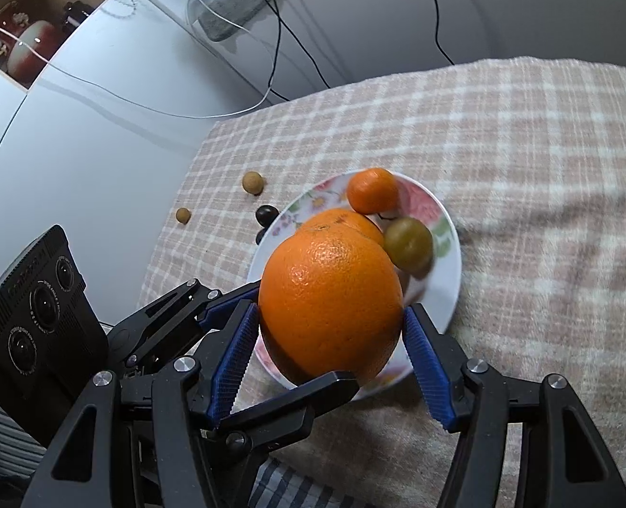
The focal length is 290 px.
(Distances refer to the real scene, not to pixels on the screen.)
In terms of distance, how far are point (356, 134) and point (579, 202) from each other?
231mm

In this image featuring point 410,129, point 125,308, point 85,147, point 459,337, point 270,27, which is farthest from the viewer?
point 125,308

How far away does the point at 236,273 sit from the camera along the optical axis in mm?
330

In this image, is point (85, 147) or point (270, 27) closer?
point (85, 147)

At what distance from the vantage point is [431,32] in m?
0.332

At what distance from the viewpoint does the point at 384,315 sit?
0.105m

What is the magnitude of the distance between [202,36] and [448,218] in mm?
633

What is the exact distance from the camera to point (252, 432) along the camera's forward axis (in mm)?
90

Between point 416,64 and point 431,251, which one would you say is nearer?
point 431,251

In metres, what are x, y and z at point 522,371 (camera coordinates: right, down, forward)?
(0.126, 0.075, 0.136)

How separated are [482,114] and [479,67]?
0.239 ft

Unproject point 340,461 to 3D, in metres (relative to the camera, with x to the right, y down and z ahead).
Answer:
(0.019, 0.159, 0.183)

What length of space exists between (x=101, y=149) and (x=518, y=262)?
615mm

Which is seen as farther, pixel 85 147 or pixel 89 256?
pixel 89 256

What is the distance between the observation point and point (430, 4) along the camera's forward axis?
0.925ft

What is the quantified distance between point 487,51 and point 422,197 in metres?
0.359

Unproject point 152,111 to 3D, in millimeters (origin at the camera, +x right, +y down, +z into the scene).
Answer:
(-324, -275, 470)

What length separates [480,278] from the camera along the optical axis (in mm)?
175

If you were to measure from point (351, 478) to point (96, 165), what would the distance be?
583 mm

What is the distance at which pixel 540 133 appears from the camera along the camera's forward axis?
17.1 cm

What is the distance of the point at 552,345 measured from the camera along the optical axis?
0.421ft

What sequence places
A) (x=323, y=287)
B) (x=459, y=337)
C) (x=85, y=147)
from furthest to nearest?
1. (x=85, y=147)
2. (x=459, y=337)
3. (x=323, y=287)

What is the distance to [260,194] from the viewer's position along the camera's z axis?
362 millimetres
